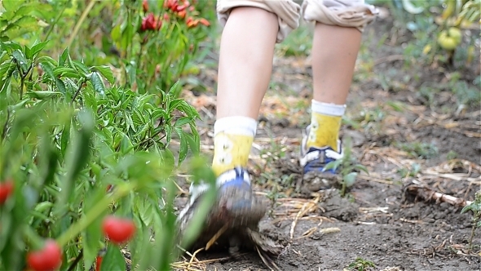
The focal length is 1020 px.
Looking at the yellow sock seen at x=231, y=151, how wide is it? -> About 0.2 feet.
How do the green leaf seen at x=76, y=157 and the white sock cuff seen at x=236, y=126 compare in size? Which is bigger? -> The green leaf.
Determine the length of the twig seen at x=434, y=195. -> About 0.4 feet.
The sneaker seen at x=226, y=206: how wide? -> About 0.2 feet.
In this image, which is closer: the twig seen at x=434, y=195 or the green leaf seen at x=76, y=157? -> The green leaf.
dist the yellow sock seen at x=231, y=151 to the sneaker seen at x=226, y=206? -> About 0.4 feet.
